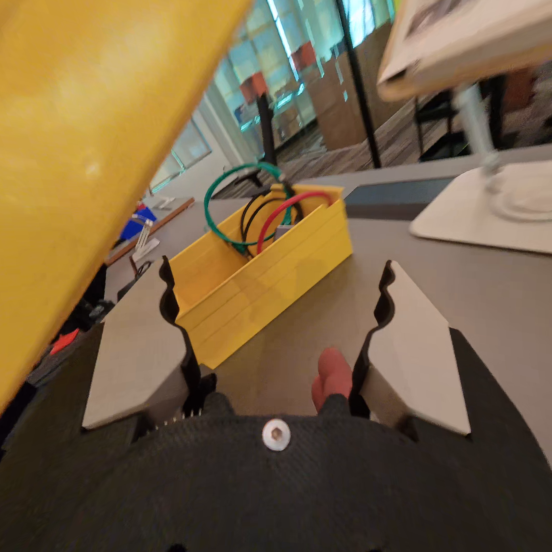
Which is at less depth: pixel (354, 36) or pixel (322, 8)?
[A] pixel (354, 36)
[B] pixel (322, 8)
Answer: A
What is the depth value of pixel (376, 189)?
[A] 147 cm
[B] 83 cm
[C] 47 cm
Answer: C
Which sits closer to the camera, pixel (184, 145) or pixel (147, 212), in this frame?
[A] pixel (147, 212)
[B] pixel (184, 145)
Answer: A
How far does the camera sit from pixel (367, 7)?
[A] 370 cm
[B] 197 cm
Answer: A
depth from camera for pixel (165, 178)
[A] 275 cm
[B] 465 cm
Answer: B
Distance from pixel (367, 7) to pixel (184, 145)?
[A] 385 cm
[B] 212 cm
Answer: A
